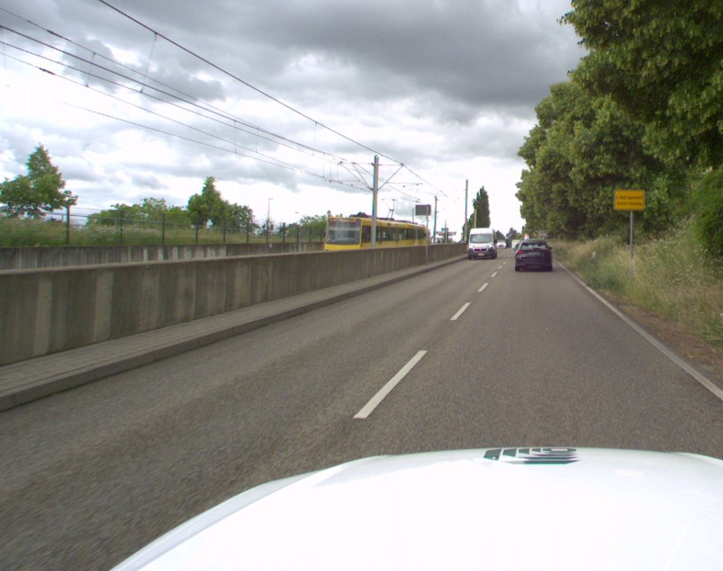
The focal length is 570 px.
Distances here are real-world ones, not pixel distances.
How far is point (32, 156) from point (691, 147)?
3198 cm

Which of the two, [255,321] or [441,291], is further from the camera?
[441,291]

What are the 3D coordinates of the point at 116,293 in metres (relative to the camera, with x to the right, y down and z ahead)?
(-3.25, 0.06, 9.37)

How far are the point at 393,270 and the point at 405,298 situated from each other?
32.6 feet

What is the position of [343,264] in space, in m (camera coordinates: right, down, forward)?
(-0.37, -0.69, 18.83)

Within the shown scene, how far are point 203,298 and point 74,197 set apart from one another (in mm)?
24551

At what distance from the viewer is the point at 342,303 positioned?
48.4 ft

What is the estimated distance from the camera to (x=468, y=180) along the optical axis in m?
54.4

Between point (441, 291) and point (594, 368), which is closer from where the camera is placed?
point (594, 368)

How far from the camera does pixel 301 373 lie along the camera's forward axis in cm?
712

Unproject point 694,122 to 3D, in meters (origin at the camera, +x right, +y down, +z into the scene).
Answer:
(4.99, -2.41, 7.42)

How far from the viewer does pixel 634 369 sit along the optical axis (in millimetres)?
6012

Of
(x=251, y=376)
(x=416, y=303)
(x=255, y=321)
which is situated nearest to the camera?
(x=251, y=376)

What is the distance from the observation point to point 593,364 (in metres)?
6.39

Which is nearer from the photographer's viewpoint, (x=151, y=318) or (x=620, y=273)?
(x=151, y=318)

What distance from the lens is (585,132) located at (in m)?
20.3

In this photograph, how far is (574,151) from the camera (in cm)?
2077

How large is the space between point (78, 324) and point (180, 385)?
2.48 metres

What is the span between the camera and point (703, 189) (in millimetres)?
14007

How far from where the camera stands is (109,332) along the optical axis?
930 centimetres

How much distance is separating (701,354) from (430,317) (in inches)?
224

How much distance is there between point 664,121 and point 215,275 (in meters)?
8.95

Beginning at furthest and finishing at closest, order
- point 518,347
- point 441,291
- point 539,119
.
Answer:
point 539,119 → point 441,291 → point 518,347
